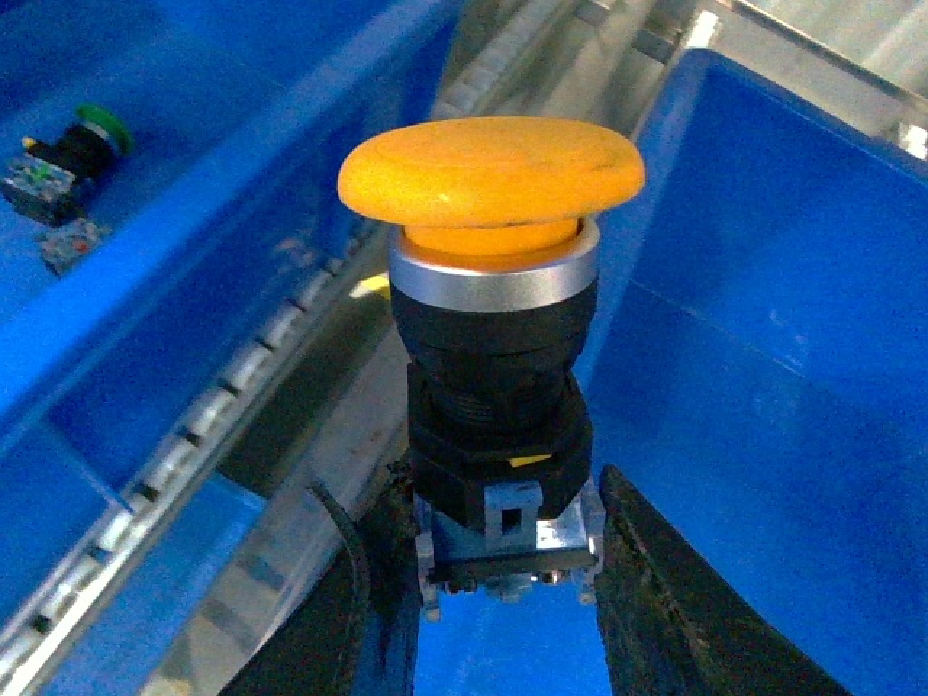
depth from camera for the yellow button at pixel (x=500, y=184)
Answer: 2.5 in
